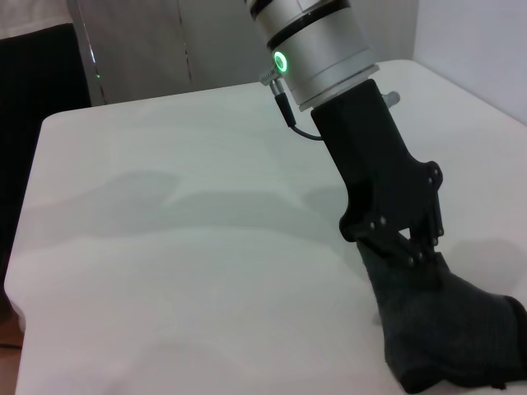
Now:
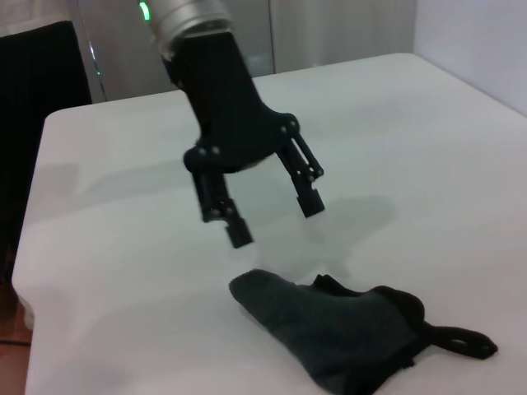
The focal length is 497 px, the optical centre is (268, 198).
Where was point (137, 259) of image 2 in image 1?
[133, 265]
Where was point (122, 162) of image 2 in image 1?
[119, 166]
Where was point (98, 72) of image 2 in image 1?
[98, 76]
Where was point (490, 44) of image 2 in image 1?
[490, 51]
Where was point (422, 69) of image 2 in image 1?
[422, 75]
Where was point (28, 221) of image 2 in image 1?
[23, 225]
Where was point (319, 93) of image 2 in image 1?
hidden
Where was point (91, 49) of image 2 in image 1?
[92, 53]
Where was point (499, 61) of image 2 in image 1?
[499, 68]
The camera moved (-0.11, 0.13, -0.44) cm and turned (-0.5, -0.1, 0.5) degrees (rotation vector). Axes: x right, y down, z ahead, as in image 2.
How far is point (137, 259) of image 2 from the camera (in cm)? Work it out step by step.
Same point in image 1: (133, 265)
Lens distortion: small
Without the rotation = (133, 265) rotated by (0.5, 0.1, -0.5) degrees = (135, 262)
Parallax in y = 262 - 259 = 3 px, too small to triangulate
Depth by eye ≈ 44.3 cm
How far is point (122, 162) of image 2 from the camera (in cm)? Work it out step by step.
Same point in image 1: (119, 166)
Lens distortion: small
Without the rotation = (119, 166) rotated by (0.5, 0.1, -0.5) degrees = (120, 163)
Parallax in x = 120 - 122 = -2 px, too small to triangulate
Depth by eye ≈ 58.4 cm
